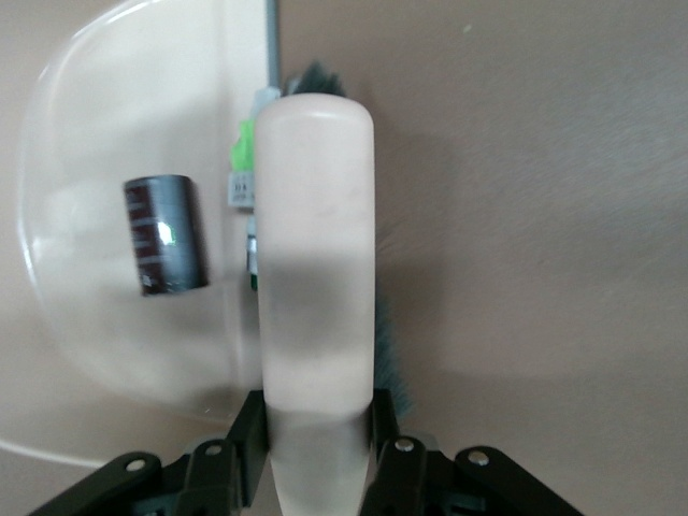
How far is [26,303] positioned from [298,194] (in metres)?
0.21

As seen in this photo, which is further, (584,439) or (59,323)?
(59,323)

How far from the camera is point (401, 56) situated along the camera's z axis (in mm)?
172

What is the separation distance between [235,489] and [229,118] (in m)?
0.16

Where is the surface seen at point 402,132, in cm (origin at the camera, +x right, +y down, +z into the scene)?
(2.4, -5.3, 17.5)

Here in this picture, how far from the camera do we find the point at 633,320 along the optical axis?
0.16 m

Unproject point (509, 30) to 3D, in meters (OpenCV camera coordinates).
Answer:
(0.063, -0.089, 0.160)

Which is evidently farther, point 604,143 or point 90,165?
point 90,165

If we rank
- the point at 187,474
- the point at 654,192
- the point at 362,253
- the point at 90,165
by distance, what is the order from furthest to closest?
1. the point at 90,165
2. the point at 654,192
3. the point at 362,253
4. the point at 187,474

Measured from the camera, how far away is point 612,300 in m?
0.16

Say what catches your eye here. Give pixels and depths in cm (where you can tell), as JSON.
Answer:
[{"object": "brush", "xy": [388, 360], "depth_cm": 18.4}, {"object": "lip", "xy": [245, 177]}, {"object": "dustpan", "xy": [109, 344], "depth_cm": 22.6}]

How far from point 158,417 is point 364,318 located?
0.14 meters

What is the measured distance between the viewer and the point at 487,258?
0.556 feet

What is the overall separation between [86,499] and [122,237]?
0.498ft

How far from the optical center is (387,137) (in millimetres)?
177

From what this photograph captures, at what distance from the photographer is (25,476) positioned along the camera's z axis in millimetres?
251

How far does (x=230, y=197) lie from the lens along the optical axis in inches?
7.38

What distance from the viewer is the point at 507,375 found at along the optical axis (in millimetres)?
171
